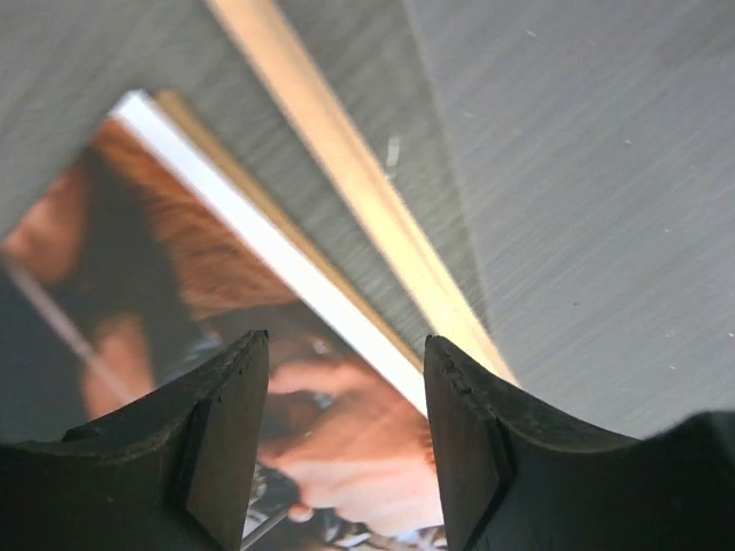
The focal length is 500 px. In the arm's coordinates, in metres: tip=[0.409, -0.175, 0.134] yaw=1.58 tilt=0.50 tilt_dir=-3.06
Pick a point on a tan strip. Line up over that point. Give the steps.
Tan strip: pixel (330, 148)
Spot straight below the gripper: (356, 232)
Error right in the picture ≈ -0.013 m
Error up in the picture ≈ 0.043 m
Picture right, in the arm's axes = (cos(yaw), sin(yaw)) = (cos(1.58), sin(1.58)) = (-0.009, 1.000)
Picture up, in the arm's axes = (-sin(yaw), cos(yaw)) = (-1.000, -0.009)
Move = error right * picture right + error up * picture up = -0.013 * (-0.009, 1.000) + 0.043 * (-1.000, -0.009) = (-0.043, -0.013) m
New position = tip + move = (0.409, -0.175) + (-0.043, -0.013) = (0.366, -0.188) m
Distance to move = sqrt((-0.043)^2 + (-0.013)^2) = 0.045 m
Lined up to begin with (within 0.02 m)? 0.045 >= 0.02, so no
